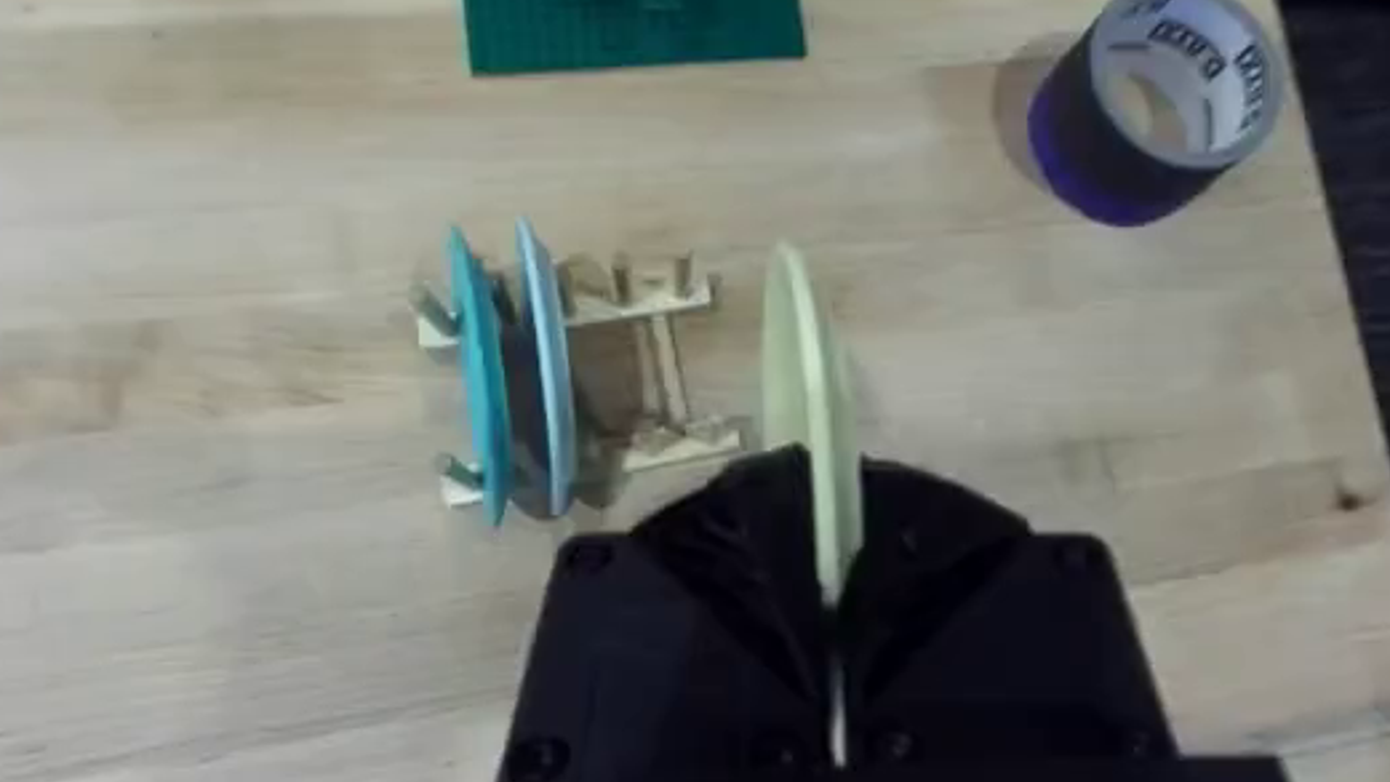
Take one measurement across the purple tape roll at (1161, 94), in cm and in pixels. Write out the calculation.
True size ≈ 8.8 cm
Opposite edges: (1080, 38), (1225, 172)
Apparent size = √((1225 − 1080)² + (172 − 38)²) = 197 px
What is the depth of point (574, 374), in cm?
44.0
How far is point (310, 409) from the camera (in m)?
0.420
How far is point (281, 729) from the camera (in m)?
0.397
